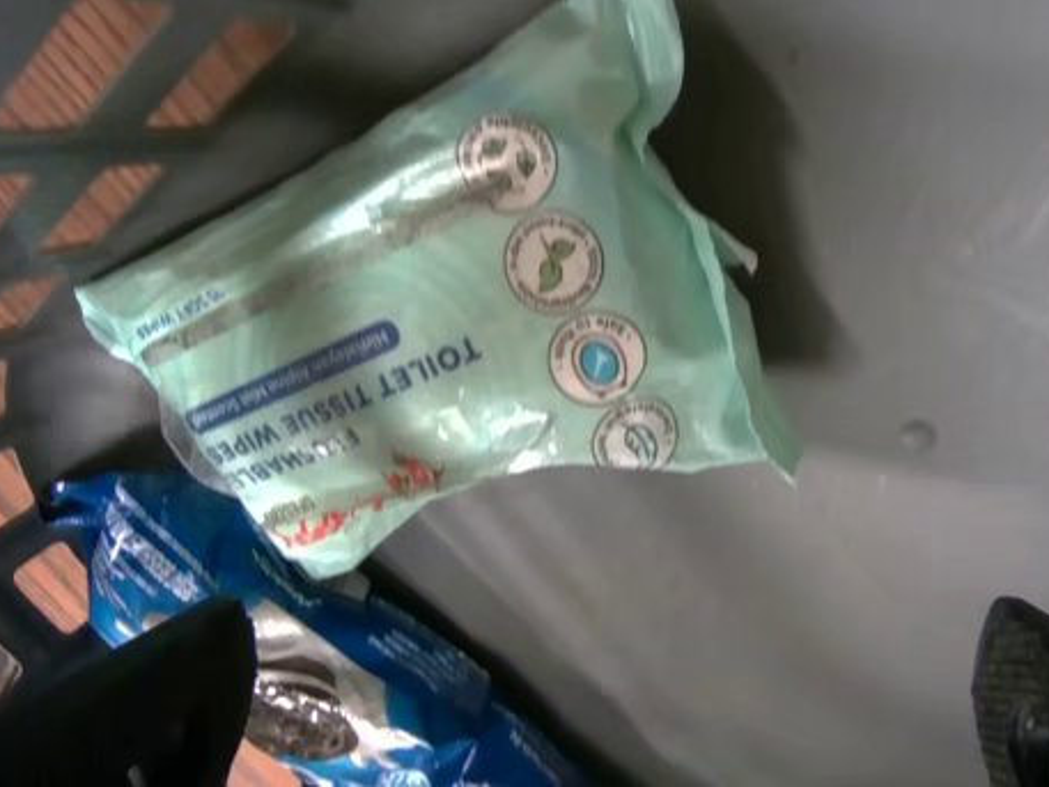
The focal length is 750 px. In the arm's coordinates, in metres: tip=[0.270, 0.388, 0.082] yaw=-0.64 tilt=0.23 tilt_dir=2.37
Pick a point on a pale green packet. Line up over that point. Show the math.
Pale green packet: at (451, 320)
Spot straight below the gripper: (666, 429)
Gap right in the picture ≈ -0.030 m
Gap up in the picture ≈ 0.032 m
Picture right, in the arm's axes = (cos(yaw), sin(yaw)) = (cos(-0.64), sin(-0.64)) = (0.802, -0.597)
Picture up, in the arm's axes = (-sin(yaw), cos(yaw)) = (0.597, 0.802)
Move = gap right × picture right + gap up × picture up = -0.030 × (0.802, -0.597) + 0.032 × (0.597, 0.802) = (-0.005, 0.044) m
Target = tip + move = (0.270, 0.388) + (-0.005, 0.044) = (0.265, 0.432) m
Distance to move = √((-0.005)² + 0.044²) = 0.044 m
Already lined up (within 0.02 m)? 0.044 ≥ 0.02, so no
